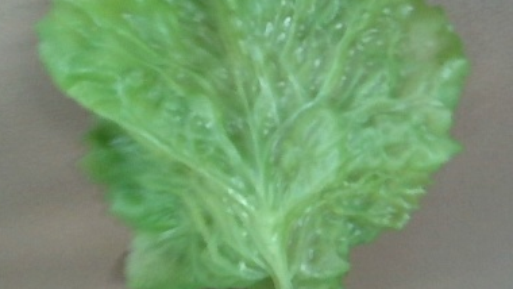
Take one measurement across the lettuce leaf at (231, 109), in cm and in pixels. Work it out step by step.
Actual size ~ 11.5 cm
Opposite edges: (39, 50), (431, 172)
Size in pixels = sqrt((431 - 39)**2 + (172 - 50)**2) = 411 px
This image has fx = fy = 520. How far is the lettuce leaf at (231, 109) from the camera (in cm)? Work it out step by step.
Distance from the camera = focal length * actual size / size in pixels = 520 * 11.5 / 411 = 14.5 cm
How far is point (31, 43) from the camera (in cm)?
14.3
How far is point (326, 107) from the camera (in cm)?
14.5
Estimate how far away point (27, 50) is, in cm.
14.3
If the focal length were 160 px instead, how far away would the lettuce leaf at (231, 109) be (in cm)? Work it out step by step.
Distance from the camera = focal length * actual size / size in pixels = 160 * 11.5 / 411 = 4.5 cm
